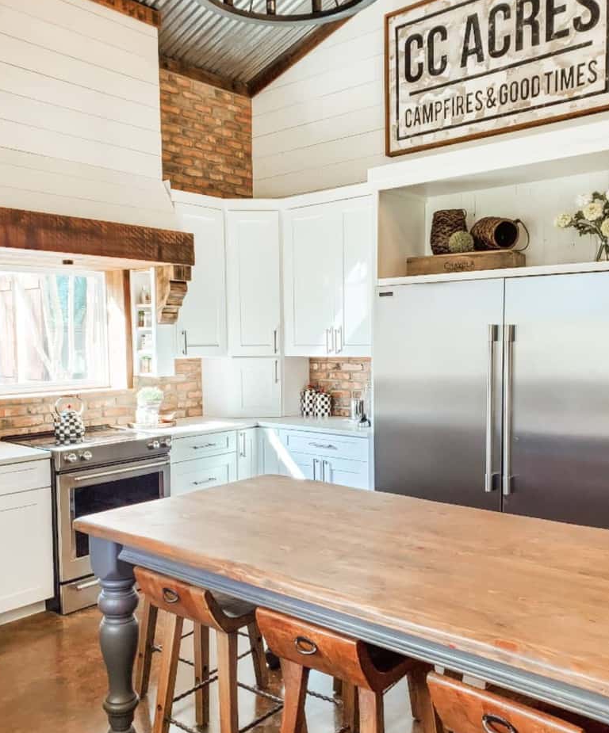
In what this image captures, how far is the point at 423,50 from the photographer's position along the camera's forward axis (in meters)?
4.53

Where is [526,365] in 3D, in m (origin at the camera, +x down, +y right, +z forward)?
(0.00, 1.16, 3.52)

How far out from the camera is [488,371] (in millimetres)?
3643

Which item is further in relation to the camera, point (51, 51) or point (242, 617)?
point (51, 51)

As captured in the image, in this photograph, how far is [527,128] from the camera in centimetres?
415

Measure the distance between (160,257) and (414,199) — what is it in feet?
5.72

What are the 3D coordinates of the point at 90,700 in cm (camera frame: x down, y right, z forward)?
(147, -94, 294)

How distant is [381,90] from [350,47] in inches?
19.2

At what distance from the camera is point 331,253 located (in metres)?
4.80

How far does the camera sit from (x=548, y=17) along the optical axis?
3984mm

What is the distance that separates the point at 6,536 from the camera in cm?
364

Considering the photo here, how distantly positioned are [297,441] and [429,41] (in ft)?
9.43

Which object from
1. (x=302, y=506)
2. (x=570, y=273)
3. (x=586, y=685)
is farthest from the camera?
(x=570, y=273)

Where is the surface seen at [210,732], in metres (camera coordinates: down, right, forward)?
(1.44, -0.37, 2.65)

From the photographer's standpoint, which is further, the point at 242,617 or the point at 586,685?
the point at 242,617

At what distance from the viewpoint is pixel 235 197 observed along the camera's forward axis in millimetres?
5648

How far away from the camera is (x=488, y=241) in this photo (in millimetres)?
4034

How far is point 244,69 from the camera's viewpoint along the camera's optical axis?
5467 millimetres

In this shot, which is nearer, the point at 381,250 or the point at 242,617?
the point at 242,617

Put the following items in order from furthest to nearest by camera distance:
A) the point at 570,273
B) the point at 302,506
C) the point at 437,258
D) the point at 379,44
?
the point at 379,44 → the point at 437,258 → the point at 570,273 → the point at 302,506

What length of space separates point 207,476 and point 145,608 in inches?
78.0

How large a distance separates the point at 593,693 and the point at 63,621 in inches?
127

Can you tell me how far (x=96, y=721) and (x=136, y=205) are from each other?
296 centimetres
